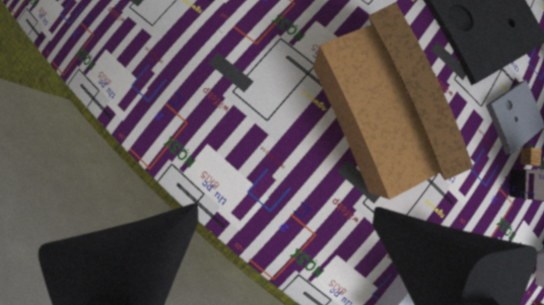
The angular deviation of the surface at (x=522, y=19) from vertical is 90 deg.
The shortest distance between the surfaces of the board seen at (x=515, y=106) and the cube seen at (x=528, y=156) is 0.7 cm.
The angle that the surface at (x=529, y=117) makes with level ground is 0 deg.
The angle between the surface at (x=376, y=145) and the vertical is 90 deg.
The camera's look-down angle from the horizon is 87 deg.
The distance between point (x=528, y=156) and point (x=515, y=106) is 6.0 cm.
